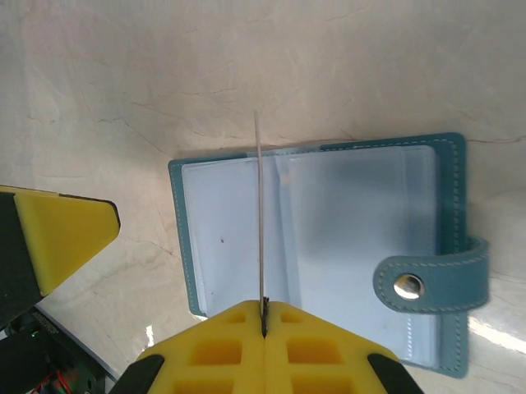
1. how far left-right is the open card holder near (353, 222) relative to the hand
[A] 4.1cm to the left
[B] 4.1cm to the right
B
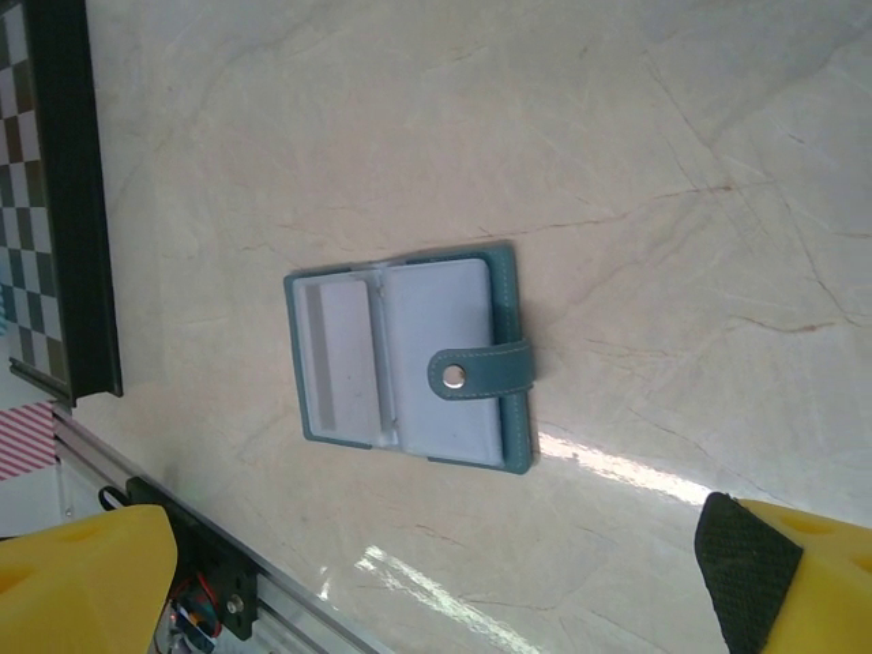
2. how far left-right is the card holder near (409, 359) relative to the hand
1.3cm to the left
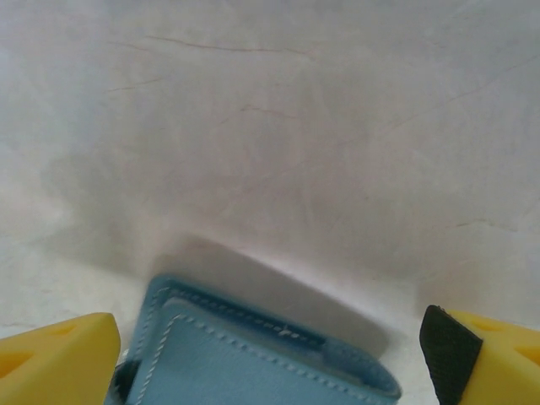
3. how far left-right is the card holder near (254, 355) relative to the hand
0.5cm to the left
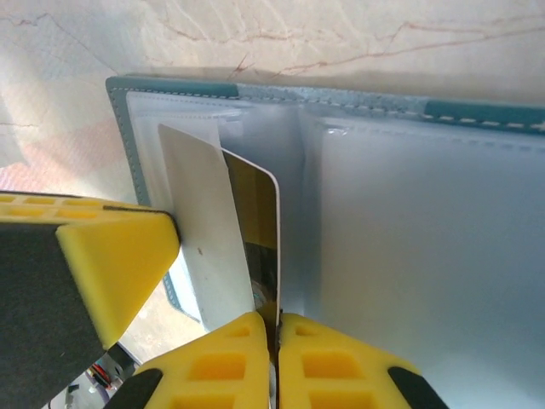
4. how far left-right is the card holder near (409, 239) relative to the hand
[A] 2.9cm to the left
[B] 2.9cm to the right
B
